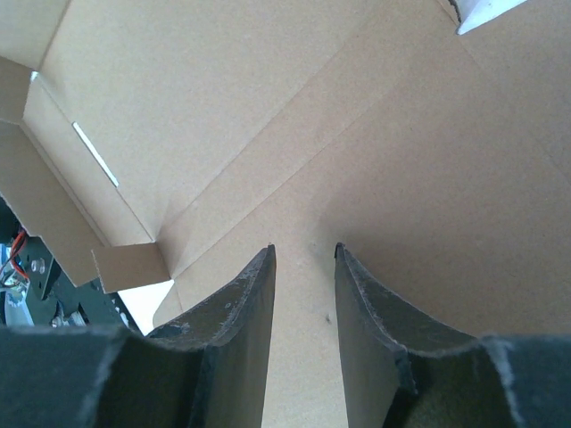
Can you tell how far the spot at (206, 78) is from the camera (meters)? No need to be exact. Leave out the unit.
0.21
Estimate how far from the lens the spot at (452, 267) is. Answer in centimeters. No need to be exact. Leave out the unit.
12
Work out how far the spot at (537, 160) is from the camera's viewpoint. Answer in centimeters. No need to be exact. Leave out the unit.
11
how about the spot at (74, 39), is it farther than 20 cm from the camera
Yes
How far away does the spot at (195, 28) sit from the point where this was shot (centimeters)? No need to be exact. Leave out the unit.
21
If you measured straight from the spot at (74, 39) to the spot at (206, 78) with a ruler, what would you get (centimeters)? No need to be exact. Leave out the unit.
16
